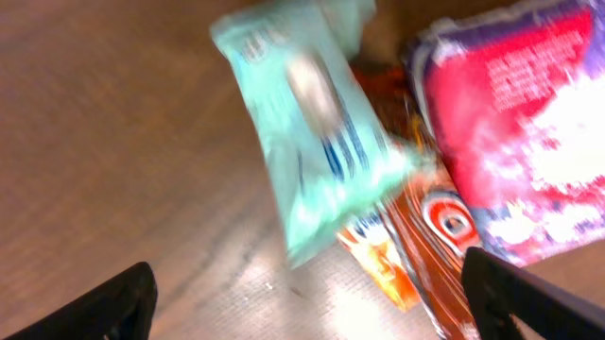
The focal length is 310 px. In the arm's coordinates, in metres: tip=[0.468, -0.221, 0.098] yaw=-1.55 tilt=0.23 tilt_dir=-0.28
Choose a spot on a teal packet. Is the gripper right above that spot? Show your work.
Teal packet: pixel (337, 164)
Going straight down, the gripper lands at: (293, 229)
Offset right in the image ≈ 0.018 m
Offset up in the image ≈ 0.029 m
Image right, in the arm's axes = (cos(yaw), sin(yaw)) = (cos(-1.55), sin(-1.55)) = (0.021, -1.000)
Image up, in the arm's axes = (-sin(yaw), cos(yaw)) = (1.000, 0.021)
Move = offset right × image right + offset up × image up = 0.018 × (0.021, -1.000) + 0.029 × (1.000, 0.021) = (0.029, -0.017) m
Target = tip + move = (0.468, -0.221) + (0.029, -0.017) = (0.497, -0.238) m
Distance to move = √(0.029² + (-0.017)²) = 0.034 m
Lined up (within 0.02 m)? 0.034 ≥ 0.02, so no
